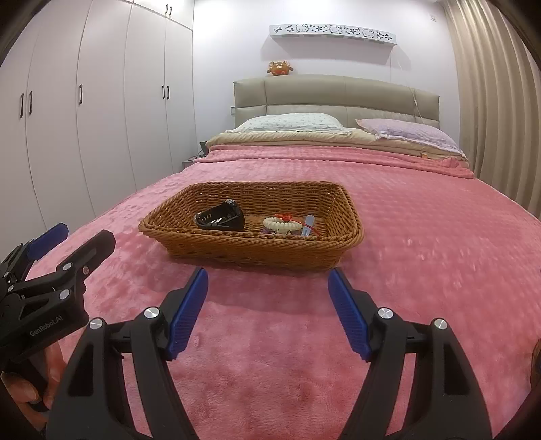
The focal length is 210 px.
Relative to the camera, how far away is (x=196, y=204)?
0.385 metres

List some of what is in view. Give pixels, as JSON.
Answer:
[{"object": "red cord", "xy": [287, 216]}]

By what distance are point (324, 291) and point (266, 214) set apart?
193 mm

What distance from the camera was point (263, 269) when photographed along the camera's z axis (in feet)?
0.827

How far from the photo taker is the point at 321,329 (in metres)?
0.168

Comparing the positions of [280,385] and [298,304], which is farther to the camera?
[298,304]

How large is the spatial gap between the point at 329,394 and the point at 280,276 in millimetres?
149

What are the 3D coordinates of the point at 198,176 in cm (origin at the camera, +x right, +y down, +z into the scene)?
(-26.5, -16.2, 72.8)

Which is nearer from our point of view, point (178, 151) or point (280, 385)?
point (280, 385)

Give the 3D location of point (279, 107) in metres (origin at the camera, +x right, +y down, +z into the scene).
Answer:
(0.081, -0.926, 1.546)

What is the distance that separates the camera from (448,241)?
26.6cm

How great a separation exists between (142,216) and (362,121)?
146.2 centimetres

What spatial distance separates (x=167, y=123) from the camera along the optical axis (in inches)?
59.11

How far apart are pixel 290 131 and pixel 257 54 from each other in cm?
116.3

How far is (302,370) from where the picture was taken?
132 millimetres

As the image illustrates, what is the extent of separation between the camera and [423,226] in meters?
0.319

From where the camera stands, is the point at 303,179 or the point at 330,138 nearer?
the point at 303,179

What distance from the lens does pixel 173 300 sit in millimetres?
84
